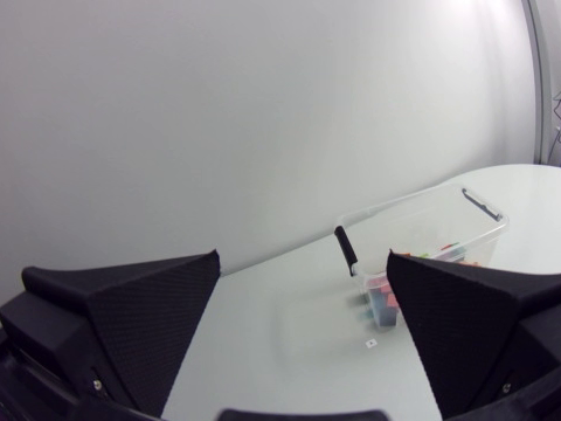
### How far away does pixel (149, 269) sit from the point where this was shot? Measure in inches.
Around 2.6 inches.

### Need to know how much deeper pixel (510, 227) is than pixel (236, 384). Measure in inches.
Around 3.1 inches.

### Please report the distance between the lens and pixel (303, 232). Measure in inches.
Around 29.6 inches.

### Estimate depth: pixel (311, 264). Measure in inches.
Around 26.4 inches.

